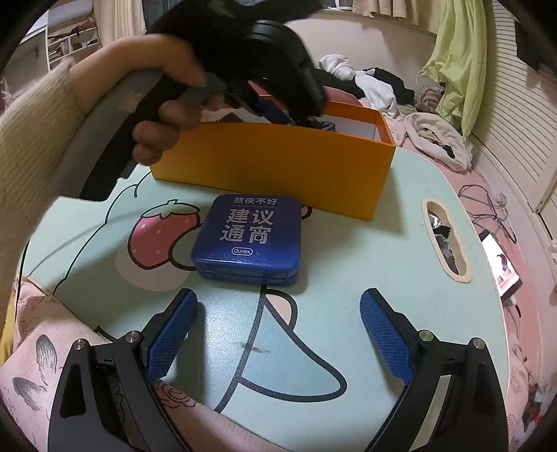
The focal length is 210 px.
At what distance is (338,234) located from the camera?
0.154 meters

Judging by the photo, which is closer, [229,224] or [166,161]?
[229,224]

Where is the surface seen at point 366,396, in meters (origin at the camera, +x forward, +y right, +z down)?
(0.077, 0.044, 0.082)

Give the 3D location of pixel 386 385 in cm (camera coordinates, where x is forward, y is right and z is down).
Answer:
(7.9, 5.7, 7.9)

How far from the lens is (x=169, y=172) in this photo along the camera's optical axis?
200 millimetres

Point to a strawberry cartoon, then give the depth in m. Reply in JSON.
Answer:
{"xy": [164, 236], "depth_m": 0.156}

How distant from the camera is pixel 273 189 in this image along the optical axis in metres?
0.172

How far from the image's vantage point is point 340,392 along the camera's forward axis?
81 mm

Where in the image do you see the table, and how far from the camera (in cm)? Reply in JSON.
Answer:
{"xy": [366, 250], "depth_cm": 14.2}

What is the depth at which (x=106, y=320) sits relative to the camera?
10.3 centimetres

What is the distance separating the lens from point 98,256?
5.58 inches

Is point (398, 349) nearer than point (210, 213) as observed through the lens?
Yes

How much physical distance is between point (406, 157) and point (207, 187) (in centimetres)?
26.3

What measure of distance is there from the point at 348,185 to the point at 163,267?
0.144m

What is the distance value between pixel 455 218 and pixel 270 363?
0.215 m

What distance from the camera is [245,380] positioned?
0.287ft

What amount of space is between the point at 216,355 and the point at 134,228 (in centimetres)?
13.9

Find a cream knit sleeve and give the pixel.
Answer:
(31, 132)

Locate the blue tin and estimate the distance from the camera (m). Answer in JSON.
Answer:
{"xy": [249, 240], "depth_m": 0.124}

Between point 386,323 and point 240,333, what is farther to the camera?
point 240,333

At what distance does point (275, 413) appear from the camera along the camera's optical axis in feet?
0.246
